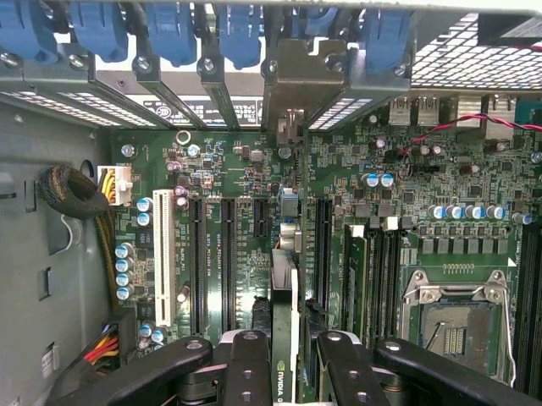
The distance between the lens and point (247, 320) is 22 centimeters.
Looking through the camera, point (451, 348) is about 23 centimeters away.
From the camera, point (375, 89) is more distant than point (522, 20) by 3 centimeters.
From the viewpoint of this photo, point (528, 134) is 22 centimeters away.
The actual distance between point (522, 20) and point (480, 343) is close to 23 centimeters.
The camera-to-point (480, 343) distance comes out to 23 centimeters.
